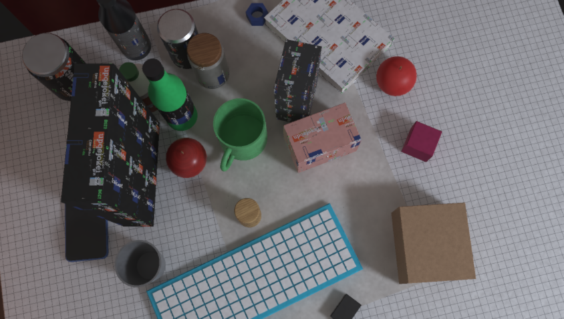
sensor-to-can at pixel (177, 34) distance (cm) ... 94.9
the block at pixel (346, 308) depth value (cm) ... 93.8
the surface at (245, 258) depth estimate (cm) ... 96.5
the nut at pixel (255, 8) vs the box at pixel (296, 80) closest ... box
